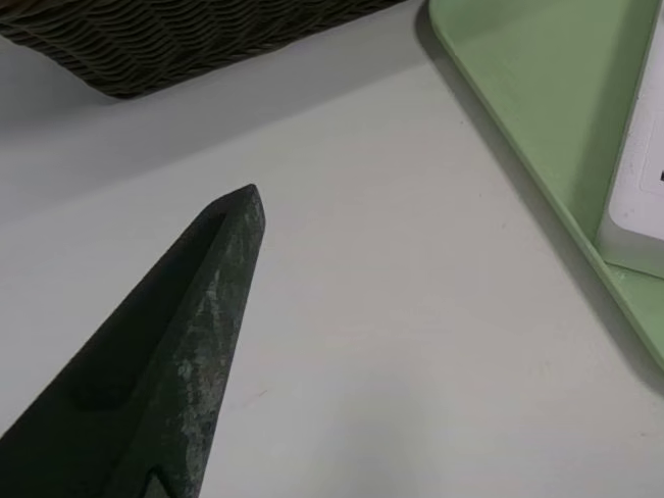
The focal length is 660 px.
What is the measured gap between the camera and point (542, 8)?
342 millimetres

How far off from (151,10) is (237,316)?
0.230 m

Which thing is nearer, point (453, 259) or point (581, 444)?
point (581, 444)

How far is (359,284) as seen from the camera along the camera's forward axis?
0.288 m

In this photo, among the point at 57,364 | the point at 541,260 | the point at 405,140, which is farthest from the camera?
the point at 405,140

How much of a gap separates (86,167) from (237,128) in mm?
75

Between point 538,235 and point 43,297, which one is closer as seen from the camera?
point 538,235

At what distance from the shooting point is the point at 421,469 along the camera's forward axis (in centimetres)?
24.6

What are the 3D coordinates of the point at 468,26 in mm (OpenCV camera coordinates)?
(74, -121, 345)

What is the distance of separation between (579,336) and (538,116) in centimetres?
11.3

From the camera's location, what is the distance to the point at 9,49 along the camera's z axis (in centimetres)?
39.9

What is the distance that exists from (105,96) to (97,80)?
23 mm

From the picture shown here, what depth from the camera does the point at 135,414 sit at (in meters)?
0.078

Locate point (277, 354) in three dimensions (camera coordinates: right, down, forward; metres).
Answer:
(-0.021, 0.043, 0.279)

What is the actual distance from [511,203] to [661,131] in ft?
0.238

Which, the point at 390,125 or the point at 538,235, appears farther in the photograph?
the point at 390,125

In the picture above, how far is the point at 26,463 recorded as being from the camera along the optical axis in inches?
2.89

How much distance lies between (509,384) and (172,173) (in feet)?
0.621

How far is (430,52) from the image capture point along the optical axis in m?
0.345

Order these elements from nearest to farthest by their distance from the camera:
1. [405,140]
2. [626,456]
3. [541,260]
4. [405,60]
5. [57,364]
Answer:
[626,456] < [541,260] < [57,364] < [405,140] < [405,60]

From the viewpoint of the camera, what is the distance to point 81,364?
86mm

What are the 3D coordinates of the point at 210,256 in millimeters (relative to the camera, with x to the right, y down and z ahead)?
(-18, 1, 105)

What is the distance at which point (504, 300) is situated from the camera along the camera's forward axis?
10.66 inches
